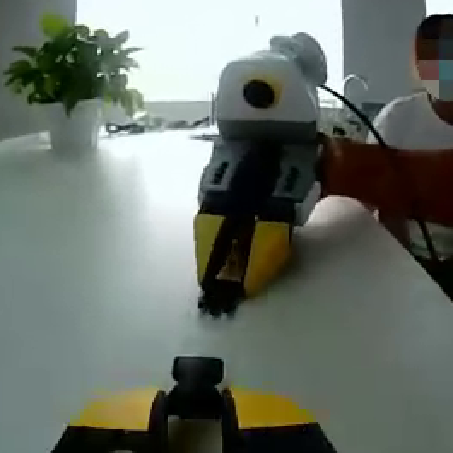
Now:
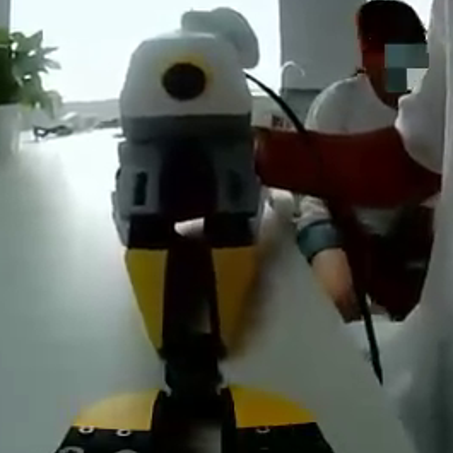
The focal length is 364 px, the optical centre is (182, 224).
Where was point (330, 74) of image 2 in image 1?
[389, 87]
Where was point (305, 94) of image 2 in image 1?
[369, 108]
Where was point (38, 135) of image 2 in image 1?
[111, 132]
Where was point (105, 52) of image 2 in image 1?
[171, 54]
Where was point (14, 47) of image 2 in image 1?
[99, 43]
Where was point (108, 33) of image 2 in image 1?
[175, 35]
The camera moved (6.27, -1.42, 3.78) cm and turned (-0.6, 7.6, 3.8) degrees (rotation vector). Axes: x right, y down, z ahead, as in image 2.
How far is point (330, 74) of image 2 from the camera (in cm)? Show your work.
Same point in image 1: (389, 87)
Lens distortion: too large to triangulate
Depth by eye ≈ 201.7 cm
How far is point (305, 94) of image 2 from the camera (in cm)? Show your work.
Same point in image 1: (369, 108)
Lens distortion: too large to triangulate
Depth by eye ≈ 202.5 cm
